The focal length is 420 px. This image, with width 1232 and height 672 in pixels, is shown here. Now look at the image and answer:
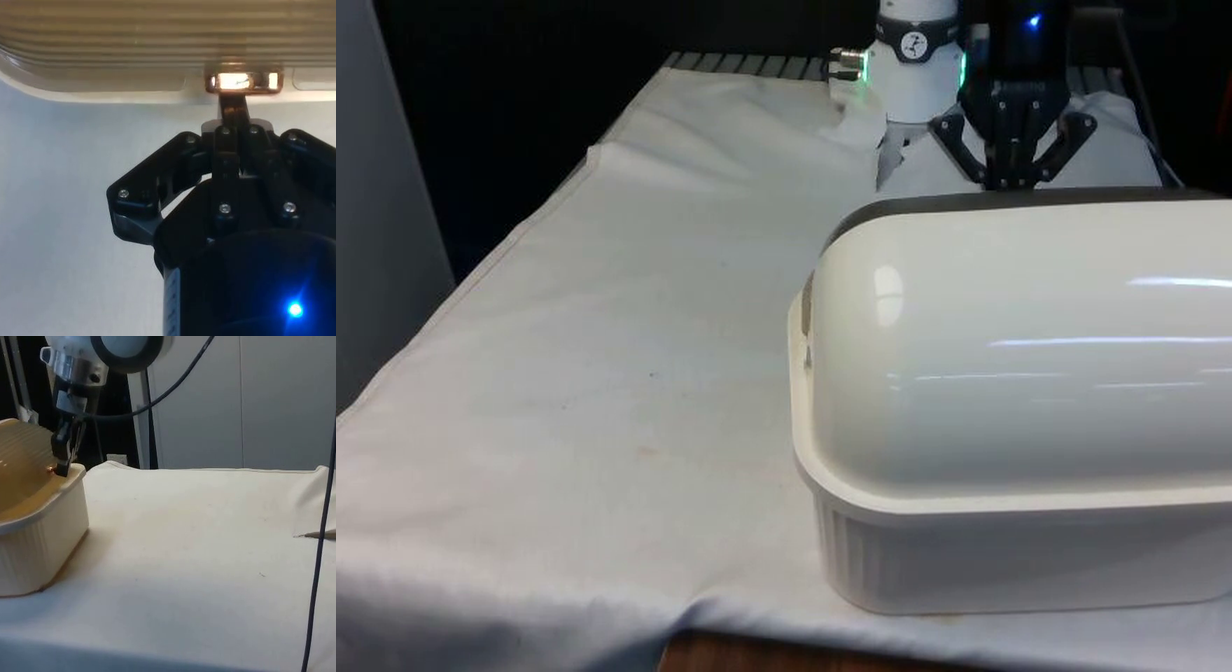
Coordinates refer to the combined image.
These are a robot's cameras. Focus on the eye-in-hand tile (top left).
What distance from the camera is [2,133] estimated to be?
443 millimetres

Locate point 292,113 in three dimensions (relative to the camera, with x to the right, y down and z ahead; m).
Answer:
(0.126, -0.056, 0.435)

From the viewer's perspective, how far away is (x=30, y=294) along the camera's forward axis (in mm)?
505

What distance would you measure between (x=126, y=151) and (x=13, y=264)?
0.190 meters

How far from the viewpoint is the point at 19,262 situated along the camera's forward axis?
0.491 metres

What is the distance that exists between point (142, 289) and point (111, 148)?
0.578ft

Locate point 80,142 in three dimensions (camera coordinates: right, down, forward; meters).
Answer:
(-0.092, -0.026, 0.446)

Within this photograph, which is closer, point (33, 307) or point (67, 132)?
point (67, 132)

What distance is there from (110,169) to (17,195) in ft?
0.348

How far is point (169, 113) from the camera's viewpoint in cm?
43.6

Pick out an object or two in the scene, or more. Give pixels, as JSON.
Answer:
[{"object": "lid", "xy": [154, 34]}, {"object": "small shiny handle", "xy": [244, 81]}]

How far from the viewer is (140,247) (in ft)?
1.595

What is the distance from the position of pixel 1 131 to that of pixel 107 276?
0.658ft

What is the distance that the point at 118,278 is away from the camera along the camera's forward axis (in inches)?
19.64

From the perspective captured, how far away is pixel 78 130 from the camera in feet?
1.448

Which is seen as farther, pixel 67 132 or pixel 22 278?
pixel 22 278

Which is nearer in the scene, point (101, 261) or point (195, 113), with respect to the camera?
point (195, 113)

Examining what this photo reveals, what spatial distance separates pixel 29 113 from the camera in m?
0.436
